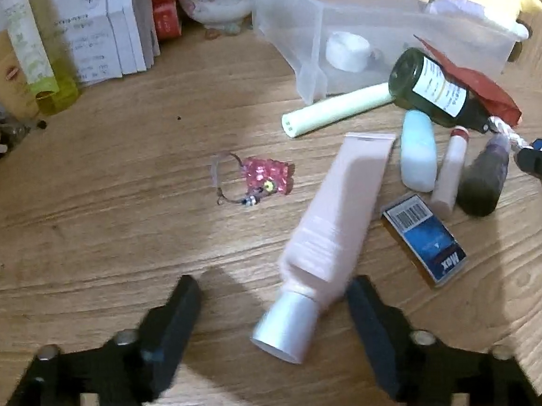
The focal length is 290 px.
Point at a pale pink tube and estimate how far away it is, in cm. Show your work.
Location: (321, 255)
Opposite edges: (296, 228), (358, 255)
Apparent size = √((358 - 296)² + (255 - 228)²) = 68 px
True size ≈ 3.1 cm
Distance = focal length · true size / apparent size = 290 · 3.1 / 68 = 13.2 cm
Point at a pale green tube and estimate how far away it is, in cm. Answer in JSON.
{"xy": [331, 111], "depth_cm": 18.4}
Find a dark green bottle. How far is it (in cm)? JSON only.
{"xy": [420, 85], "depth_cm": 16.3}
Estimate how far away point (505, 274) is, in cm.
12.5
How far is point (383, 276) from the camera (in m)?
0.129
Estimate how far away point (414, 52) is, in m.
0.164
